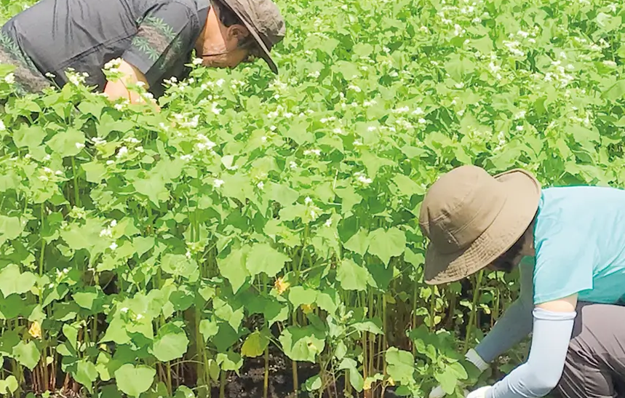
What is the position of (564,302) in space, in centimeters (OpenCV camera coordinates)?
(64, 26, 212)

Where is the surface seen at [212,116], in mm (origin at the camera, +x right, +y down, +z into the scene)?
(-341, -282, 2920)

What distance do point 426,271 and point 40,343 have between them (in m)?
1.20

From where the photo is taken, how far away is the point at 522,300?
8.30ft

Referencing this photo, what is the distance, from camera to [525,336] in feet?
8.80

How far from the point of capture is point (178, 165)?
8.13 ft

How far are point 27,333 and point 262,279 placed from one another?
0.75 meters

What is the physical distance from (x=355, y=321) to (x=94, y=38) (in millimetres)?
1546

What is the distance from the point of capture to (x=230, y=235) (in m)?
2.42

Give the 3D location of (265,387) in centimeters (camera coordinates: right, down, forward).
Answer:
(-16, 62, 279)

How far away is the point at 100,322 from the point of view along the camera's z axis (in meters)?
2.98

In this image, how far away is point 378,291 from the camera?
261 cm

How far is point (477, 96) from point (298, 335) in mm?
1145

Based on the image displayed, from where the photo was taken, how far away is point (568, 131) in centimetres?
275

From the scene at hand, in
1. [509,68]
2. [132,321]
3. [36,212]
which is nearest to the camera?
[132,321]

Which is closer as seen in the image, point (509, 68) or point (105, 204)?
point (105, 204)

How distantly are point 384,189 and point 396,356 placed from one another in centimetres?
51

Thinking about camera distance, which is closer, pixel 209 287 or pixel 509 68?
pixel 209 287

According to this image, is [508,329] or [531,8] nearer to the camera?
[508,329]

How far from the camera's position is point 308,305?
2514 millimetres

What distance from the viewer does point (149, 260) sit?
2421 mm

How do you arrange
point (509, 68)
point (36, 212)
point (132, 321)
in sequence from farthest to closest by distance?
point (509, 68), point (36, 212), point (132, 321)

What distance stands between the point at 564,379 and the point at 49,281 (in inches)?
58.9
